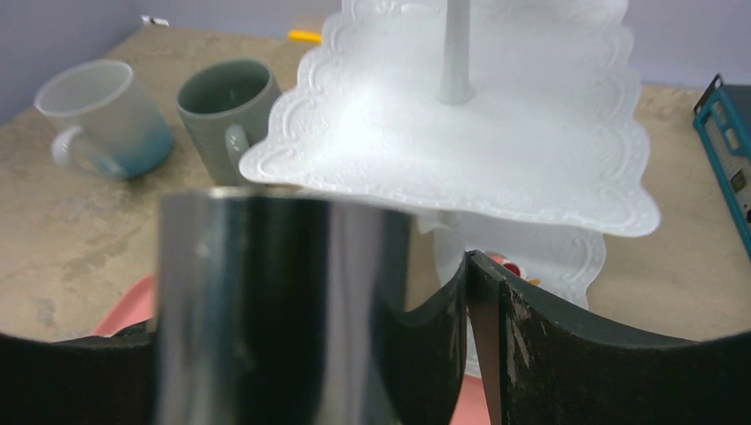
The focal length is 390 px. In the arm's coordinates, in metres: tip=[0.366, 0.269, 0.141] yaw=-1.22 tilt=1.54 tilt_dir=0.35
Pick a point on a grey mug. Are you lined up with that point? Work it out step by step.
Grey mug: pixel (228, 96)
Where the gripper would land if it went straight down: (395, 365)
Gap right in the image ≈ -0.165 m
Gap up in the image ≈ 0.259 m
Image right, in the arm's axes = (cos(yaw), sin(yaw)) = (cos(-1.22), sin(-1.22)) = (0.344, -0.939)
Image up, in the arm's axes = (-sin(yaw), cos(yaw)) = (0.939, 0.344)
Move = gap right * image right + gap up * image up = -0.165 * (0.344, -0.939) + 0.259 * (0.939, 0.344) = (0.186, 0.244) m
New position = tip + move = (0.366, 0.269) + (0.186, 0.244) = (0.552, 0.513) m
Distance to move = sqrt(0.186^2 + 0.244^2) = 0.307 m
Lined up (within 0.02 m)? 0.307 >= 0.02, so no
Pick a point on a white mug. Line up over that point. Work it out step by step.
White mug: pixel (111, 105)
Where the gripper would land if it went straight down: (395, 365)
Gap right in the image ≈ -0.249 m
Gap up in the image ≈ 0.209 m
Image right, in the arm's axes = (cos(yaw), sin(yaw)) = (cos(-1.22), sin(-1.22)) = (0.344, -0.939)
Image up, in the arm's axes = (-sin(yaw), cos(yaw)) = (0.939, 0.344)
Move = gap right * image right + gap up * image up = -0.249 * (0.344, -0.939) + 0.209 * (0.939, 0.344) = (0.111, 0.306) m
New position = tip + move = (0.366, 0.269) + (0.111, 0.306) = (0.477, 0.575) m
Distance to move = sqrt(0.111^2 + 0.306^2) = 0.326 m
Lined up already (within 0.02 m)? 0.326 >= 0.02, so no
